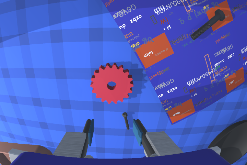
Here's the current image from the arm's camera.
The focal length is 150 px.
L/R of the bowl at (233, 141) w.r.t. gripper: right
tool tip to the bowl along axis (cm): 6
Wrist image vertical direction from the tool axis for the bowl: down
